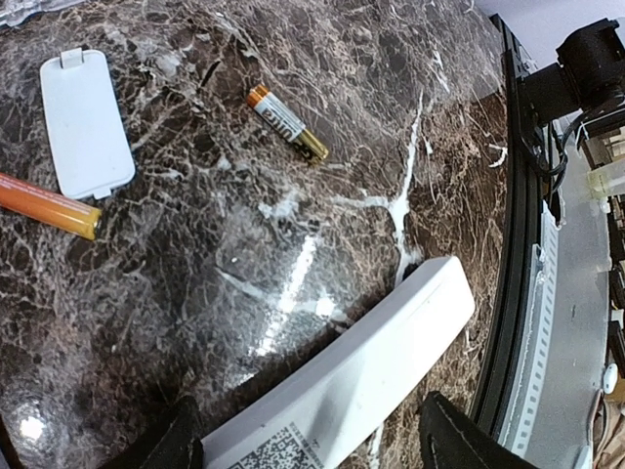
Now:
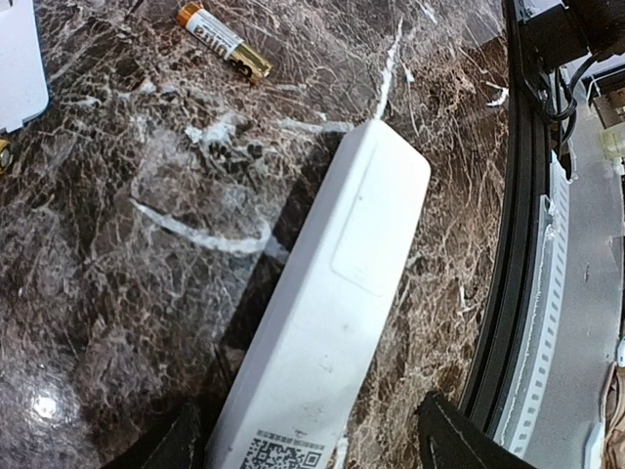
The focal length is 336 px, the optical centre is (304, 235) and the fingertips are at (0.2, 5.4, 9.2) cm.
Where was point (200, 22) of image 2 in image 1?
[269, 106]
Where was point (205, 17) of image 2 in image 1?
[273, 101]
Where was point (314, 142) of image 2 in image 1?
[358, 216]
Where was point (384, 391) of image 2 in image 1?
[407, 419]
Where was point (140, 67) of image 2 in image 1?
[215, 144]
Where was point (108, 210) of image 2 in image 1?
[197, 277]
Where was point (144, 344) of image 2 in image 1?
[227, 390]
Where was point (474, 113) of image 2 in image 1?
[479, 177]
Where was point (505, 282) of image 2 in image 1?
[501, 325]
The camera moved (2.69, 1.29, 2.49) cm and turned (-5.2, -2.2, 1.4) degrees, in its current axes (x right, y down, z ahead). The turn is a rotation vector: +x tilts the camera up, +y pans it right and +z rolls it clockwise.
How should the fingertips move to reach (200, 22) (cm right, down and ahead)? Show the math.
Match in image 1: (269, 106)
Lens distortion: too large to triangulate
Depth ≈ 10.2 cm
Right of the camera ≈ -3.8 cm
Down from the camera ≈ -7.8 cm
From the fingertips = (right, down, depth) - fingertips = (-3.8, -7.8, 10.2) - (0.2, 5.4, 9.2) = (-4.0, -13.2, 1.0) cm
If I closed now, would that point be between the fingertips? no
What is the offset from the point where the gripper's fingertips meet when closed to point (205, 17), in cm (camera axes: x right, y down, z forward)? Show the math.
Match in image 1: (273, 101)
Lens distortion: too large to triangulate
Depth ≈ 10.2 cm
Right of the camera ≈ -3.6 cm
Down from the camera ≈ -8.1 cm
From the fingertips = (right, down, depth) - fingertips = (-3.6, -8.1, 10.2) - (0.2, 5.4, 9.2) = (-3.8, -13.5, 1.0) cm
If I closed now, would that point be between the fingertips? no
